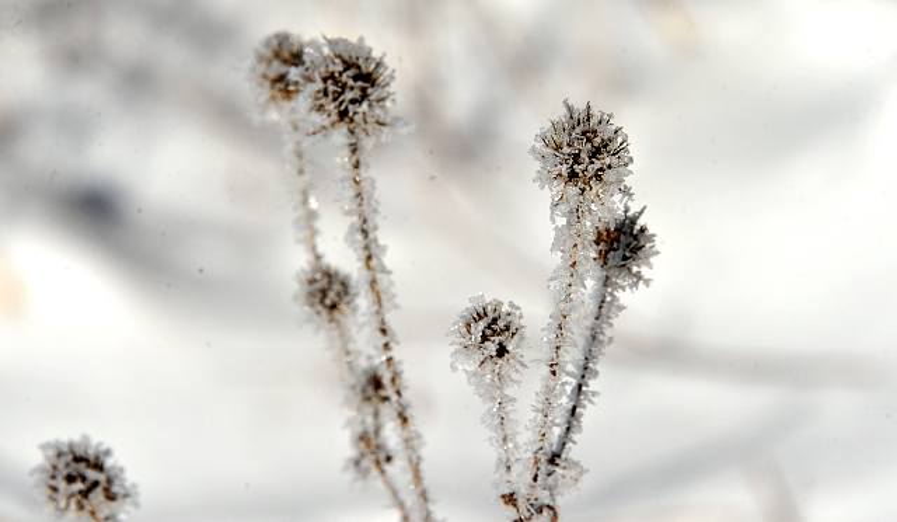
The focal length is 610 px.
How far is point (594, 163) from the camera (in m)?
0.11
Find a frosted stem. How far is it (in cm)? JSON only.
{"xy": [558, 359], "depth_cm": 11.9}
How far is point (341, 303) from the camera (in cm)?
14.8
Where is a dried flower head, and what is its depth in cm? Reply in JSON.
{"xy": [582, 157], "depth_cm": 10.5}
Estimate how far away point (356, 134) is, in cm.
12.0
